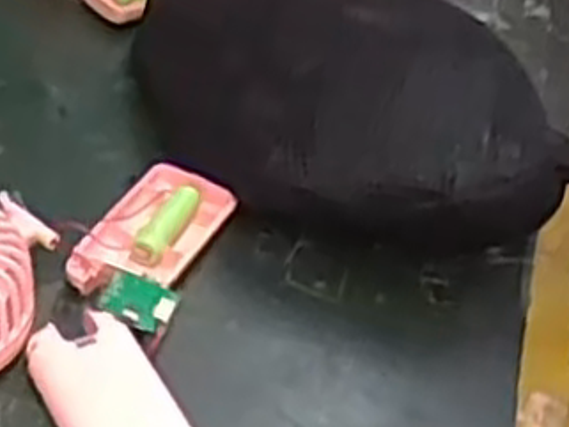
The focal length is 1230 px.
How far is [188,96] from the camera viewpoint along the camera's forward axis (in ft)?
1.934

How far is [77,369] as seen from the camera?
1.580ft

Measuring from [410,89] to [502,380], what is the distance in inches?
5.35

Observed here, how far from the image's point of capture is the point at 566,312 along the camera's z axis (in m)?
0.588

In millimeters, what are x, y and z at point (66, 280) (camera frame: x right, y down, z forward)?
(-94, 29, 525)

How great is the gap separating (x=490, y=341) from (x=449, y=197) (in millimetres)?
68

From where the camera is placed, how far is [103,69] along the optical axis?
2.191 feet

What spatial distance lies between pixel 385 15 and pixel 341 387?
0.189 meters

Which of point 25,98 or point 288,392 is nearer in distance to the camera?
point 288,392

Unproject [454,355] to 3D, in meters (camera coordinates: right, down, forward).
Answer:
(0.073, 0.061, 0.549)

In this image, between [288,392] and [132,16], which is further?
[132,16]

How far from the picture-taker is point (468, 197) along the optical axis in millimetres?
548

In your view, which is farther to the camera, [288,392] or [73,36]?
[73,36]

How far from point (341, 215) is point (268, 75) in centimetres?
7.4

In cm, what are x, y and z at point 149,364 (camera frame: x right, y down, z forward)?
(-5.4, 6.0, 49.3)

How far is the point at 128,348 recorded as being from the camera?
49.6 centimetres

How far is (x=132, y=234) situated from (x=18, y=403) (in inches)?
4.11

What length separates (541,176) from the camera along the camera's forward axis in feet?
1.814

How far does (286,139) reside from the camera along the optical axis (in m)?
0.562

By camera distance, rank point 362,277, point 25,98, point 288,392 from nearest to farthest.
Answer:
1. point 288,392
2. point 362,277
3. point 25,98

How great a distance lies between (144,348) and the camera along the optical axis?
19.67 inches

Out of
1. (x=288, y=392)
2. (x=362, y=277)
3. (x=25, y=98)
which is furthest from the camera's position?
(x=25, y=98)
